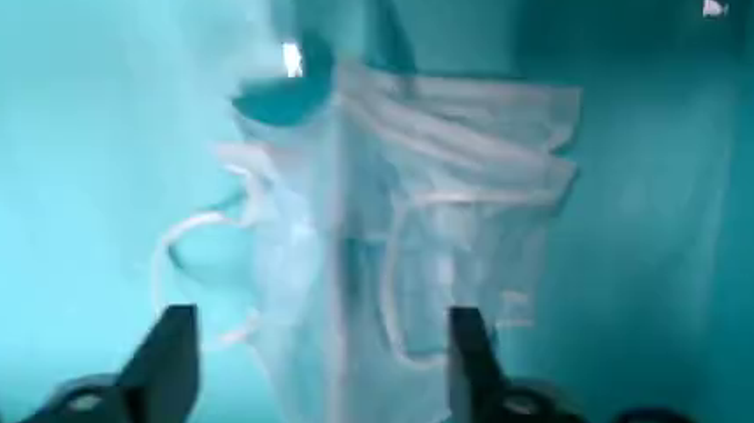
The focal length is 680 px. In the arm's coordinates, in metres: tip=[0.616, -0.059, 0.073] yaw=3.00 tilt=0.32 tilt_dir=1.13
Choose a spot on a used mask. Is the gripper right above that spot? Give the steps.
Used mask: pixel (384, 244)
Where the gripper would land: (348, 235)
Offset right in the picture: about 0.010 m
Offset up in the picture: about -0.008 m
Picture right, in the arm's axes = (cos(yaw), sin(yaw)) = (cos(3.00), sin(3.00)) = (-0.990, 0.141)
Picture up, in the arm's axes = (-sin(yaw), cos(yaw)) = (-0.141, -0.990)
Move = offset right * picture right + offset up * picture up = 0.010 * (-0.990, 0.141) + (-0.008) * (-0.141, -0.990) = (-0.009, 0.009) m
Target = tip + move = (0.616, -0.059) + (-0.009, 0.009) = (0.607, -0.050) m
Length of the move = sqrt((-0.009)^2 + 0.009^2) = 0.013 m
Lined up (within 0.02 m)? 0.013 < 0.02, so yes
